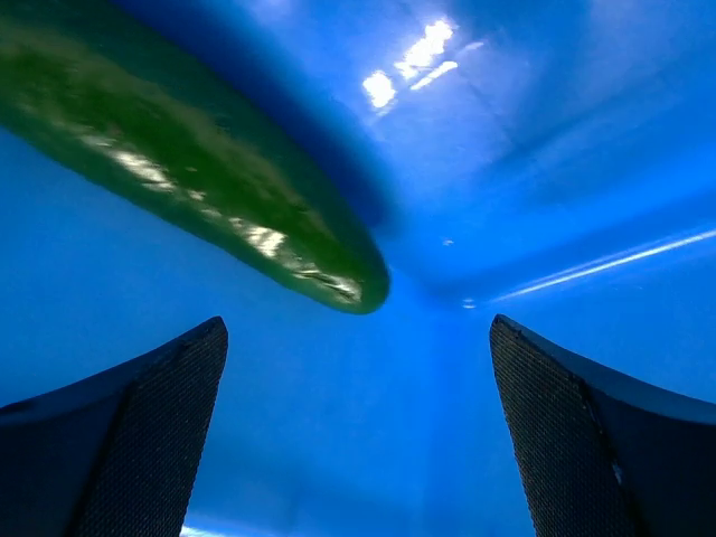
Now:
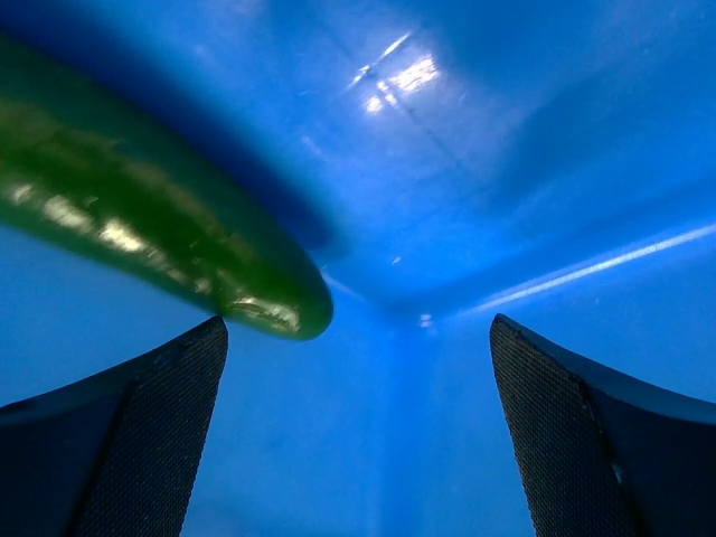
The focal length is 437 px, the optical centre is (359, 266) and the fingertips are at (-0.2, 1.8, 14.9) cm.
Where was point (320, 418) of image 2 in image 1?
[373, 389]
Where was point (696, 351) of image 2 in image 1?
out of view
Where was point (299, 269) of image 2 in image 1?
[362, 244]
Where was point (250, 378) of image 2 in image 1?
[312, 347]
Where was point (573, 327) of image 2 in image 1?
[615, 314]
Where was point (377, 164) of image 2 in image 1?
[432, 136]
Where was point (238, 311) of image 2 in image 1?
[309, 282]
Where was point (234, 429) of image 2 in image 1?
[296, 393]
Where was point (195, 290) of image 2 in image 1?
[271, 262]
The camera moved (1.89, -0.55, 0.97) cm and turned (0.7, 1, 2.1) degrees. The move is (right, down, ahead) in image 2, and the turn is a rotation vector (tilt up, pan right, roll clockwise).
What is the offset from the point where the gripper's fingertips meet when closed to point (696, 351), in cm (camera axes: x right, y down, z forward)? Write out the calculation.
Match in image 1: out of view, so can't triangulate
Estimated depth: about 14.1 cm
Right of the camera: about 11.1 cm
Down from the camera: about 2.8 cm
From the fingertips = (right, down, depth) - fingertips = (11.1, 2.8, 14.1) - (-0.2, 1.8, 14.9) = (11.3, 1.0, -0.8) cm
Between the fingers? no
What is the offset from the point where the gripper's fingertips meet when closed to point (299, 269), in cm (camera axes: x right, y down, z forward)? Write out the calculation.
Match in image 1: (362, 244)
Lens distortion: small
Without the rotation = (362, 244) rotated by (-0.7, -1, -2.1) degrees = (354, 249)
Parallax in x = 354 - 299 = 55 px
Pixels from centre = 354 - 359 = -5 px
Depth = (focal length * move right - pixels from centre * move ahead) / parallax = (437 * 1.89 - (-5) * 0.97) / 55 = (825.93 - (-4.85)) / 55 = 830.78 / 55 = 15.1 cm
Right of the camera = (x - centre x) * depth / focal length = (299 - 359) * 15.1 / 437 = -2.1 cm
Down from the camera = (y - centre y) * depth / focal length = (269 - 266) * 15.1 / 437 = 0.1 cm
From the fingertips = (right, down, depth) - fingertips = (-2.1, 0.1, 15.1) - (-0.2, 1.8, 14.9) = (-1.9, -1.7, 0.2) cm
Between the fingers? maybe
